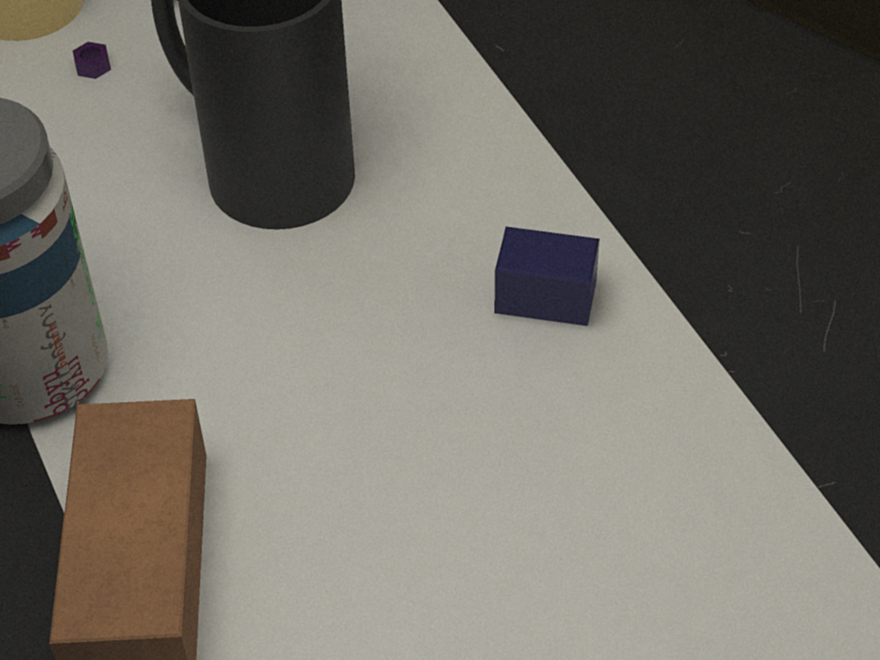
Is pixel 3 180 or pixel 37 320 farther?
pixel 37 320

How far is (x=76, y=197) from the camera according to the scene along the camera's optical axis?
0.766 meters

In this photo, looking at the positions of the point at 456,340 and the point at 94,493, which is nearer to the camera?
the point at 94,493

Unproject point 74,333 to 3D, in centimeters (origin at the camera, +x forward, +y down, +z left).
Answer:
(65.8, 0.1, 13.9)

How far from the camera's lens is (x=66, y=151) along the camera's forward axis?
2.577 ft

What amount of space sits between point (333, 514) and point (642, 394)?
13.3 cm

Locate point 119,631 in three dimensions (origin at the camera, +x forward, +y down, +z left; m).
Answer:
(0.577, 0.101, 0.107)

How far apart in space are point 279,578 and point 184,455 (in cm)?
5.8

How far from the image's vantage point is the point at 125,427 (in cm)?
63.3

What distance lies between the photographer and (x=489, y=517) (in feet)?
2.128

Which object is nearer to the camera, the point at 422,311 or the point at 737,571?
the point at 737,571

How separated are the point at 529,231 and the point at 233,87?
0.133 m

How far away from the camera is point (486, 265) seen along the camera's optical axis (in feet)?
2.408

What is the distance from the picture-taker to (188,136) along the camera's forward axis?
2.594 ft

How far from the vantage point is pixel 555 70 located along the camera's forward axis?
81.6 cm

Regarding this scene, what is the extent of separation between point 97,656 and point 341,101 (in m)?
0.259

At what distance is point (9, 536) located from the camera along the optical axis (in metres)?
0.647
